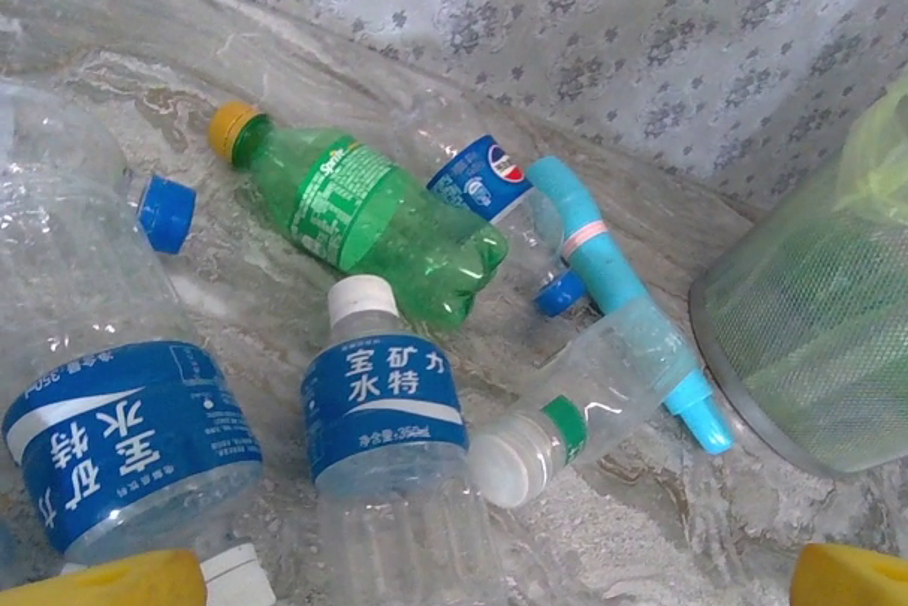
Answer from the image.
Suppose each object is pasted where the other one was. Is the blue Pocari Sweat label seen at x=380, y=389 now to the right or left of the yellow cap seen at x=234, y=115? left
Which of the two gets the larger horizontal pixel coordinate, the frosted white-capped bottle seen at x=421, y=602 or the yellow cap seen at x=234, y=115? the frosted white-capped bottle
